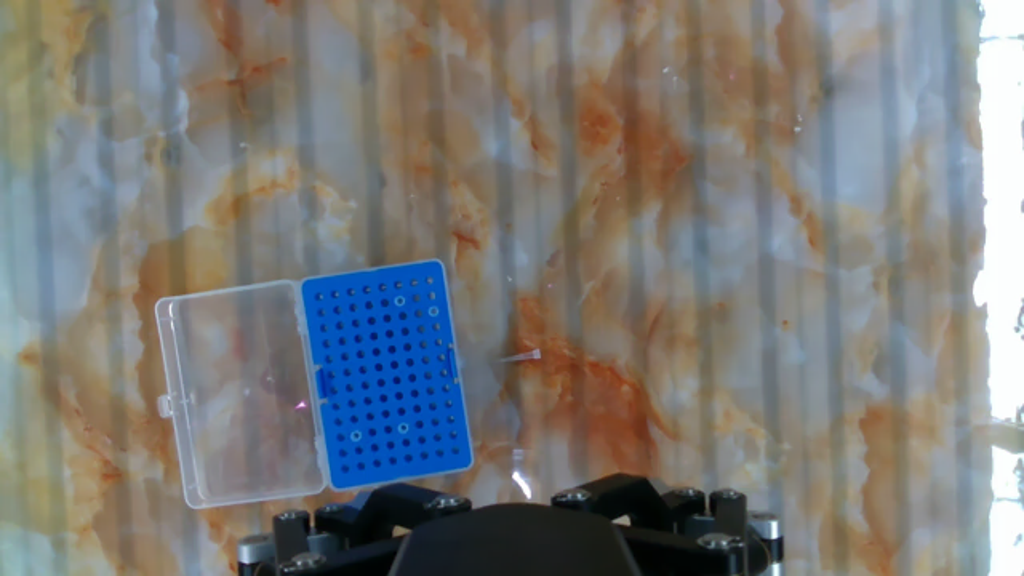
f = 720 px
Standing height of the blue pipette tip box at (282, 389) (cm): 4
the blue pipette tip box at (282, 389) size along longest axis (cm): 19
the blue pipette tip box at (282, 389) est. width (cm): 13
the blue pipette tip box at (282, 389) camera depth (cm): 45
